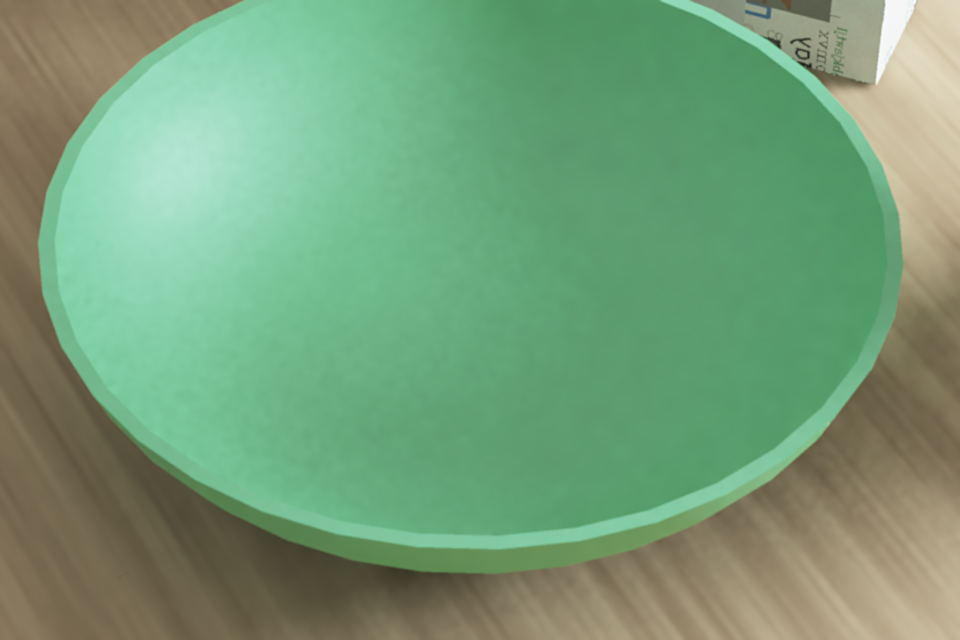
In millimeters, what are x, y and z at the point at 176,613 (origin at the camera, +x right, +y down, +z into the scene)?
(-55, 53, 649)

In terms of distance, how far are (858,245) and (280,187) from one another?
0.386 ft

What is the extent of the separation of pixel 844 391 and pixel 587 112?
0.363 feet

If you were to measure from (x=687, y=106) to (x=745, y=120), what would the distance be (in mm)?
14

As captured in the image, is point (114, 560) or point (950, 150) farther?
point (950, 150)

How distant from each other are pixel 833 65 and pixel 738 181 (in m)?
0.059

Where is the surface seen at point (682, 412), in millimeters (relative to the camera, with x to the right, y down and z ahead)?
(38, 18, 681)

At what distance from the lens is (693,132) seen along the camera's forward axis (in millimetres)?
716

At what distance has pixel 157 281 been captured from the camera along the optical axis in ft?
2.264

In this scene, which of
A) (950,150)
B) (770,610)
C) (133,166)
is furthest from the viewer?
(950,150)

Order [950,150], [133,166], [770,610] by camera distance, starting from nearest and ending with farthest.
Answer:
[770,610] < [133,166] < [950,150]

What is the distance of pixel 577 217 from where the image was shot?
71.9 centimetres

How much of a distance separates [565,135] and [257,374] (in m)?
0.085

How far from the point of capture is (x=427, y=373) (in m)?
0.688

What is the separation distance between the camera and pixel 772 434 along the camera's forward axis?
65.7cm

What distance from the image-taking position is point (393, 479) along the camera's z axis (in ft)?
2.191

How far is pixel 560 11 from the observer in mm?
724

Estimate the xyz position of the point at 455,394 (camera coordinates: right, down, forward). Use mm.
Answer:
(-5, 14, 684)

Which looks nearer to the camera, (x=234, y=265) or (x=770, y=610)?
(x=770, y=610)

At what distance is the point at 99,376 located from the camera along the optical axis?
639 mm

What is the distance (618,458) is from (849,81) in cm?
12.5

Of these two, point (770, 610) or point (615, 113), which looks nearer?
point (770, 610)

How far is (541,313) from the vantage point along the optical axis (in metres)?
0.700
